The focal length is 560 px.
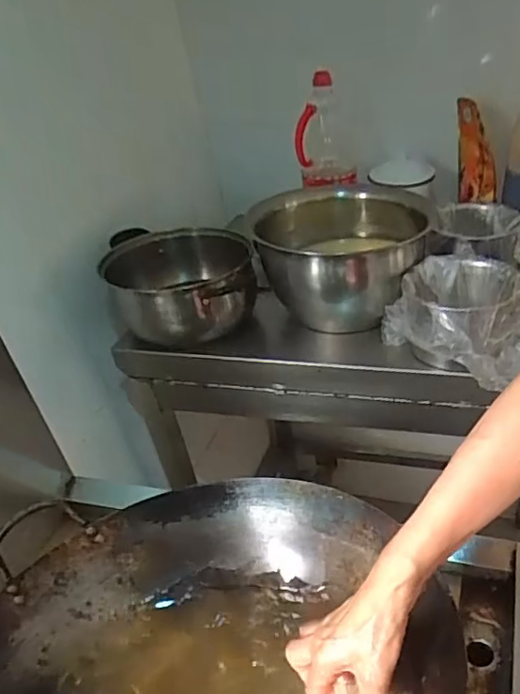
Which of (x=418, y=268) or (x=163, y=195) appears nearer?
(x=418, y=268)

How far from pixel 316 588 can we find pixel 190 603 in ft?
0.454

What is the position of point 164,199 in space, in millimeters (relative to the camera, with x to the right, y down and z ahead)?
(-192, -303, 1400)

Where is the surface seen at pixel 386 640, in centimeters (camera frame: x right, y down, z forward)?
(9.6, 22.4, 38.4)

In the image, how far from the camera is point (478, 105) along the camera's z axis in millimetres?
983

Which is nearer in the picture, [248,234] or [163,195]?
[248,234]

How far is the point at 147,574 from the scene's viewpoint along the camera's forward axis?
59.5 cm

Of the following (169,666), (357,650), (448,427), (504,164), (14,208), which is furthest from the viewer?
(14,208)

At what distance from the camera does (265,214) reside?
0.952m

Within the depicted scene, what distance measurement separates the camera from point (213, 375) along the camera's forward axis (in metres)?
0.906

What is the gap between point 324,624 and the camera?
17.06 inches

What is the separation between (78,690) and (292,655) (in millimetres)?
207

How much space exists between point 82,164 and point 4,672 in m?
0.988

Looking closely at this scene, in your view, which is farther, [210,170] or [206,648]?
[210,170]

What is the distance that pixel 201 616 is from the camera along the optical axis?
564mm

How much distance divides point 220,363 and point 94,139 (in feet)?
1.787

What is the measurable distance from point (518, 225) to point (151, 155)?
0.727 metres

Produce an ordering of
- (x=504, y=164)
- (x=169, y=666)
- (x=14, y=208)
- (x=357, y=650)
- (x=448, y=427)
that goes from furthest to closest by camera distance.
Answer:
(x=14, y=208)
(x=504, y=164)
(x=448, y=427)
(x=169, y=666)
(x=357, y=650)

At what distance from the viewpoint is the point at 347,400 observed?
32.96 inches

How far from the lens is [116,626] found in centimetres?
56.2

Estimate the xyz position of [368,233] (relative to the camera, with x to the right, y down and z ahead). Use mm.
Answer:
(191, -181, 991)

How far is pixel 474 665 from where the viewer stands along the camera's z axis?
0.549m

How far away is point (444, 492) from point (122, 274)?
70.7 cm
